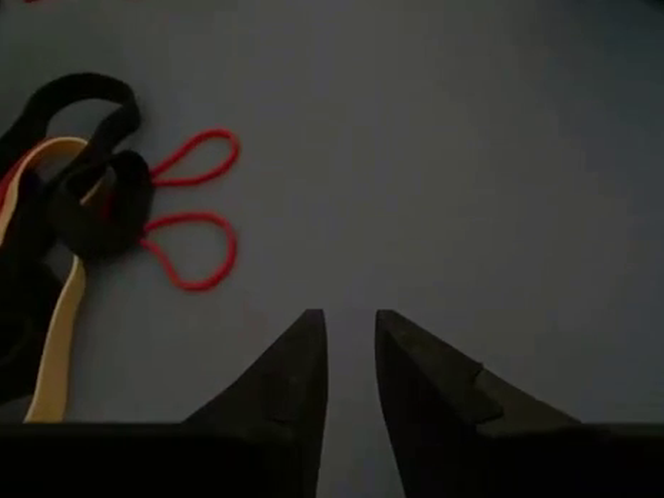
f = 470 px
In this photo, of point 193,359 and point 442,465, the one closer to the camera is point 442,465.
Along the optical axis, point 20,96 is offset behind point 375,254 by 11 cm.
From where the picture was taken, point 451,152 is about 19 cm away.
Point 90,186 is at a depth of 19 cm.
From the viewpoint of this photo, point 110,357 is 17 cm away.
